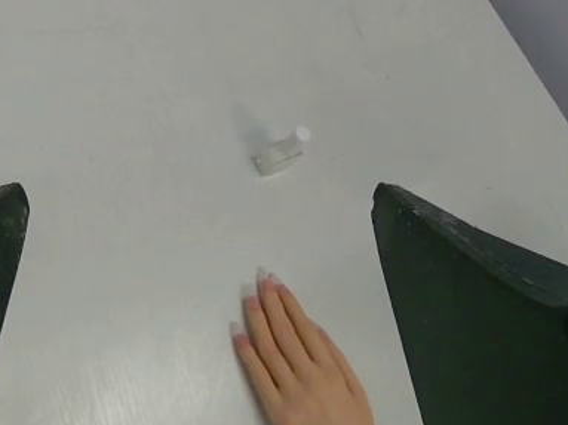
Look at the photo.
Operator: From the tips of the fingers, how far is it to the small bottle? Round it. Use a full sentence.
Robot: The small bottle is located 0.42 m from the end effector's fingertips.
